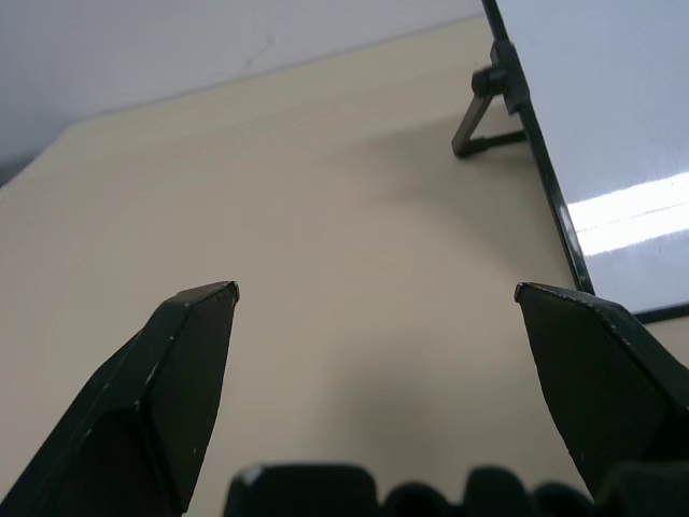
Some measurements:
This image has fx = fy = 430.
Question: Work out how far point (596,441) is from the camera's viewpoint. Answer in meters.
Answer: 0.074

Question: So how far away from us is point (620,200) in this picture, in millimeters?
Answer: 181

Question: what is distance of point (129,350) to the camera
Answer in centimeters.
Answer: 6.6

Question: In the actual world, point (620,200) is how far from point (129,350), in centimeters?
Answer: 19.6

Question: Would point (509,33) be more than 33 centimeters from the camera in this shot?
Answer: no

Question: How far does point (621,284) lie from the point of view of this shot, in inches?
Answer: 7.1

